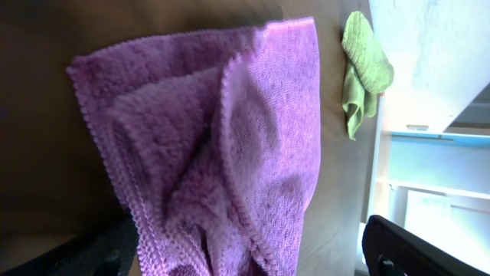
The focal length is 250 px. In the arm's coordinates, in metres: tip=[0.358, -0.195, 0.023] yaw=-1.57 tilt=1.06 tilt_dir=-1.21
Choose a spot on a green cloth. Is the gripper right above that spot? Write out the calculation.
Green cloth: at (368, 80)
Going straight down, the gripper lands at: (244, 226)
Offset right in the image ≈ 0.391 m
Offset up in the image ≈ 0.087 m
Image right, in the arm's axes = (cos(yaw), sin(yaw)) = (cos(-1.57), sin(-1.57)) = (0.001, -1.000)
Image up, in the arm's axes = (-sin(yaw), cos(yaw)) = (1.000, 0.001)
Move = offset right · image right + offset up · image up = 0.391 · (0.001, -1.000) + 0.087 · (1.000, 0.001) = (0.087, -0.391) m
New position = tip + move = (0.358, -0.195) + (0.087, -0.391) = (0.445, -0.586) m
Distance to move = √(0.087² + (-0.391)²) = 0.401 m
Lined up (within 0.02 m)? 0.401 ≥ 0.02, so no
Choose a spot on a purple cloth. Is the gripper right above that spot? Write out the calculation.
Purple cloth: at (200, 99)
Going straight down, the gripper lands at: (244, 226)
Offset right in the image ≈ -0.006 m
Offset up in the image ≈ 0.048 m
Image right, in the arm's axes = (cos(yaw), sin(yaw)) = (cos(-1.57), sin(-1.57)) = (0.001, -1.000)
Image up, in the arm's axes = (-sin(yaw), cos(yaw)) = (1.000, 0.001)
Move = offset right · image right + offset up · image up = -0.006 · (0.001, -1.000) + 0.048 · (1.000, 0.001) = (0.048, 0.006) m
New position = tip + move = (0.358, -0.195) + (0.048, 0.006) = (0.406, -0.189) m
Distance to move = √(0.048² + 0.006²) = 0.048 m
Lined up (within 0.02 m)? 0.048 ≥ 0.02, so no
